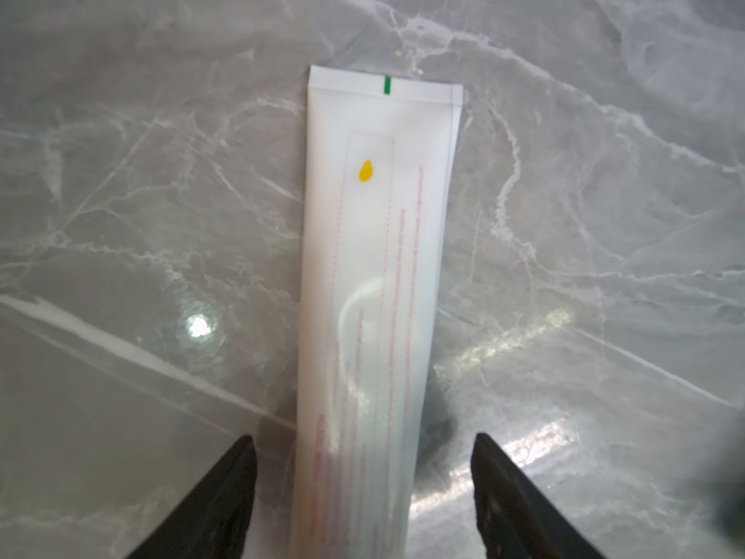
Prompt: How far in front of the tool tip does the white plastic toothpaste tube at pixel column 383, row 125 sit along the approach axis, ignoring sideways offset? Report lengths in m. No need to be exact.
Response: 0.05 m

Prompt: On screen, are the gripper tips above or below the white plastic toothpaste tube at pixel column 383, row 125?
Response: Below

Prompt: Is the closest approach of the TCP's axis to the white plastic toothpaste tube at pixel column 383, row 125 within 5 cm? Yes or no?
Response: No

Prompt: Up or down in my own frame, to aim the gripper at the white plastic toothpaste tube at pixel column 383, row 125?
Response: Up

